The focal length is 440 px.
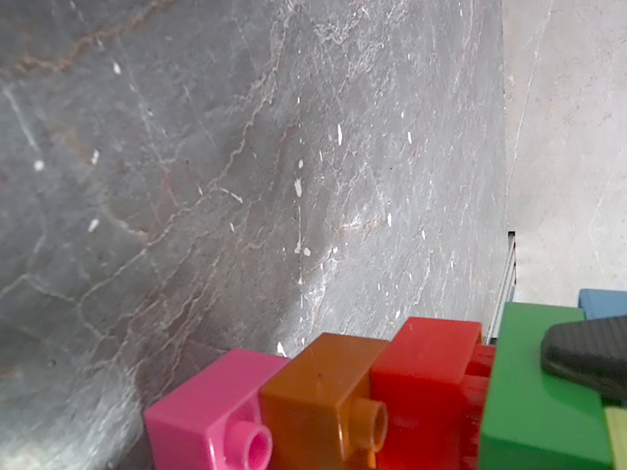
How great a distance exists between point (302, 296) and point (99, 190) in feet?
0.242

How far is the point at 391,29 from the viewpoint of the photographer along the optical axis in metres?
0.200

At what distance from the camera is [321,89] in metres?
0.146

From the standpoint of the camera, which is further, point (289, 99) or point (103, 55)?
point (289, 99)

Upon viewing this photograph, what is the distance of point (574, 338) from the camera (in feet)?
0.290

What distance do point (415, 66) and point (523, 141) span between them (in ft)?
1.513

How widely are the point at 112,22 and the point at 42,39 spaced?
0.014m

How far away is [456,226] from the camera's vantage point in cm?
32.3

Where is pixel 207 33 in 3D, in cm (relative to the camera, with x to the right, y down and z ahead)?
(-2.4, -4.1, 10.0)

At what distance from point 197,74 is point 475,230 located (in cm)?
33.3

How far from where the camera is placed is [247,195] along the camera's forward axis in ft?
0.368

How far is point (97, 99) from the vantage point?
0.249 ft

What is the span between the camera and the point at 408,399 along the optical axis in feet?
0.280

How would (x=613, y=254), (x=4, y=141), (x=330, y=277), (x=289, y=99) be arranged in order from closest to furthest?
1. (x=4, y=141)
2. (x=289, y=99)
3. (x=330, y=277)
4. (x=613, y=254)

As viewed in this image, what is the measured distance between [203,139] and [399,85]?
0.135 metres

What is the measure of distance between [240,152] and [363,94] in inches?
3.17

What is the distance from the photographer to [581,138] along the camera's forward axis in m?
0.605

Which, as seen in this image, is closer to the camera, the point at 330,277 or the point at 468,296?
the point at 330,277

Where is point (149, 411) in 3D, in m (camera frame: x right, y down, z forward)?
(-0.032, 0.033, 0.082)

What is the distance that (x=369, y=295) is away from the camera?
183 mm

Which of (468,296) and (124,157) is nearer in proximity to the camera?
(124,157)

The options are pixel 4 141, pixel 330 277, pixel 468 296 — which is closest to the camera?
pixel 4 141

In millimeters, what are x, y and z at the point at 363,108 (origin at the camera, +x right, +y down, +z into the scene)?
(18, -44, 175)
